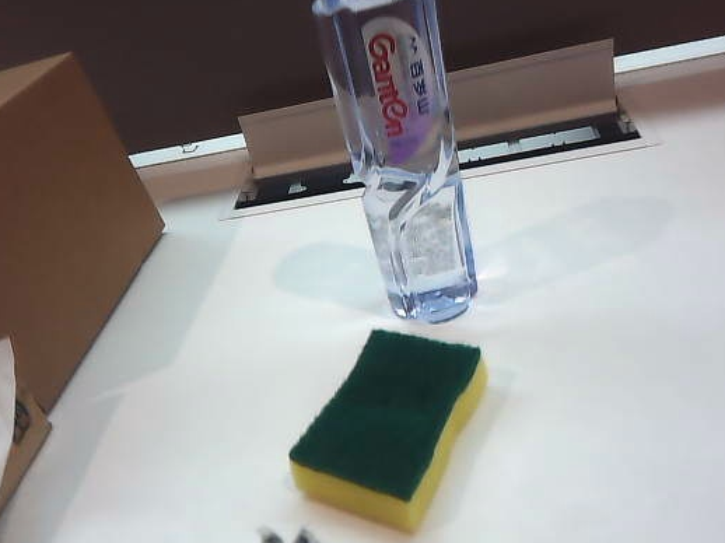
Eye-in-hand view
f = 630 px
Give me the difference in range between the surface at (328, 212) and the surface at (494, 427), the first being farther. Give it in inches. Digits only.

9.2

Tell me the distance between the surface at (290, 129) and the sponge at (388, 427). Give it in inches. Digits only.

16.6

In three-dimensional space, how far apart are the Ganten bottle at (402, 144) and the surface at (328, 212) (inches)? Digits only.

9.4

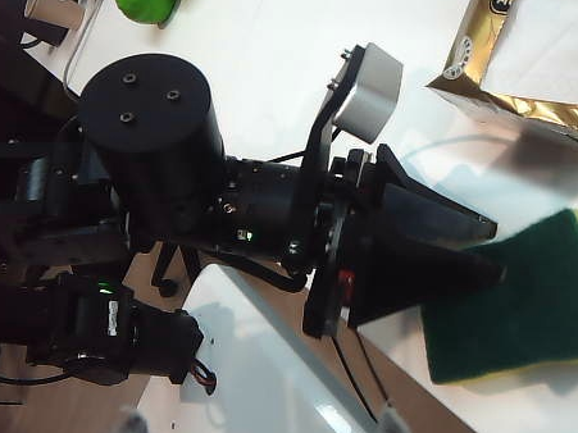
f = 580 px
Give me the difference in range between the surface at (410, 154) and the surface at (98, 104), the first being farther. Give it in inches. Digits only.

6.1

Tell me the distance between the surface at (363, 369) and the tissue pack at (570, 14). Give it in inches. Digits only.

50.9

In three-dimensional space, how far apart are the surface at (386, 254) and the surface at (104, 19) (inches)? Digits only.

40.1

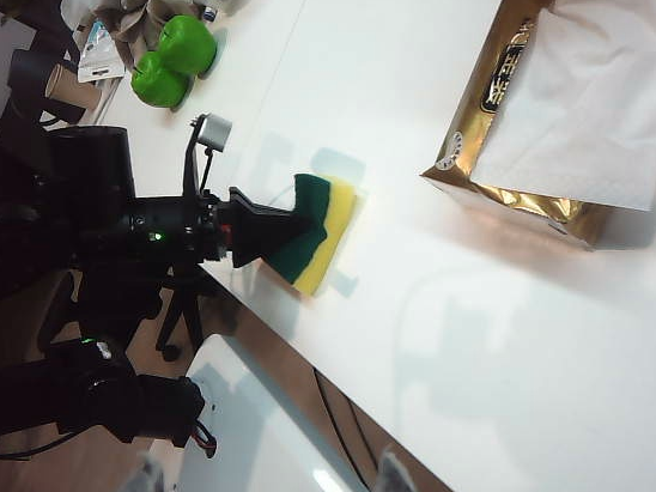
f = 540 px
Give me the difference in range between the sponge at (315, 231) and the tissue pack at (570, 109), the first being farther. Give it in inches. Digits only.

8.3

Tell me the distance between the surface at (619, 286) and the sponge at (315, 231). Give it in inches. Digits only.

10.3

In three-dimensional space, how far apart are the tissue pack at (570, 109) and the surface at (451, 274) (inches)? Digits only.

5.4

